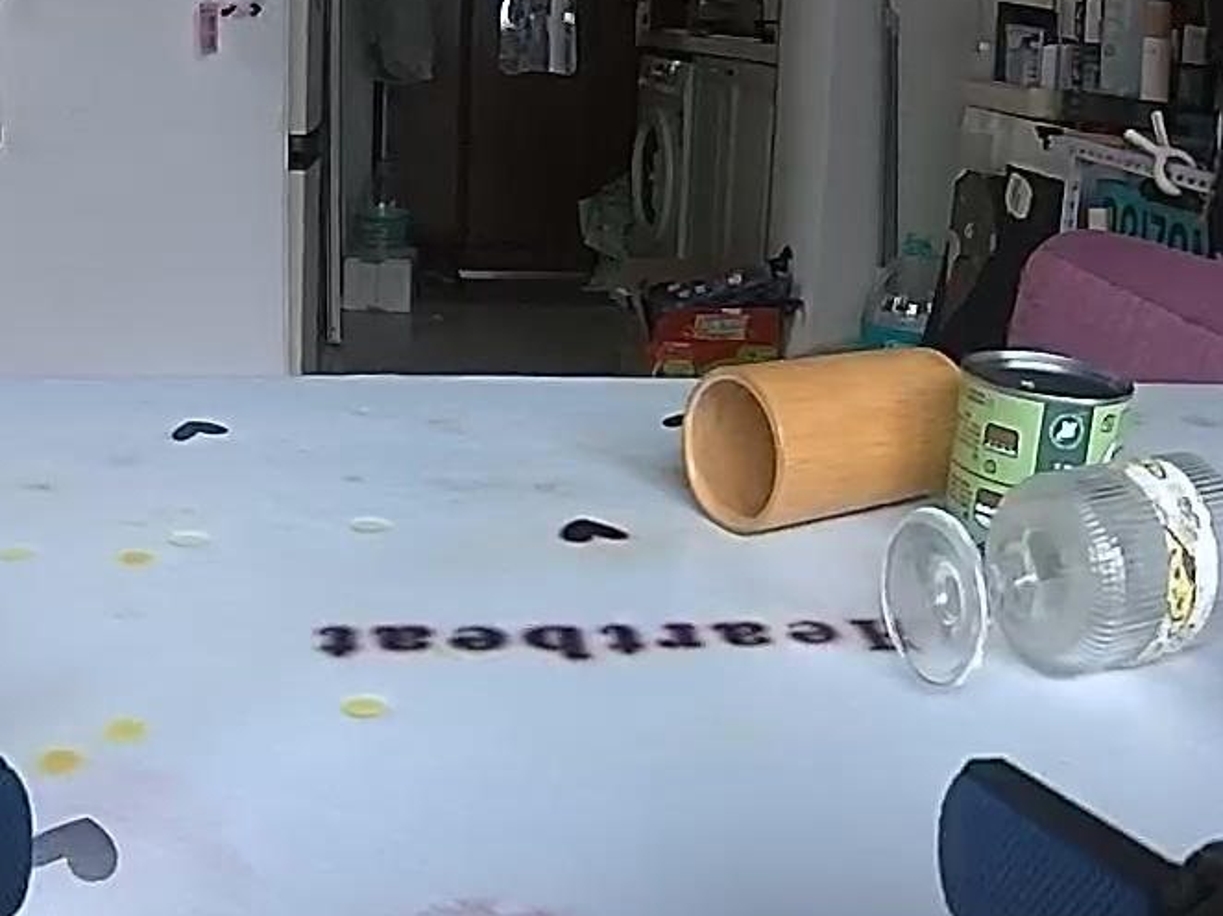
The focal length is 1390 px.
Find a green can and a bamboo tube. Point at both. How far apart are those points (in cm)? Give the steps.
Green can: at (1037, 412), depth: about 52.1 cm
Bamboo tube: at (852, 429), depth: about 58.3 cm
Gap in the image plane: about 6.2 cm
Depth gap = 58.3 - 52.1 = 6.2 cm
Straight-line distance = sqrt(gap in the image plane^2 + depth gap^2) = sqrt(6.2^2 + 6.2^2) = 8.8 cm
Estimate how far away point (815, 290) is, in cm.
285.3
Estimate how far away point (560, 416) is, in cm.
75.9
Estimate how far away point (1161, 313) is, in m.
1.171
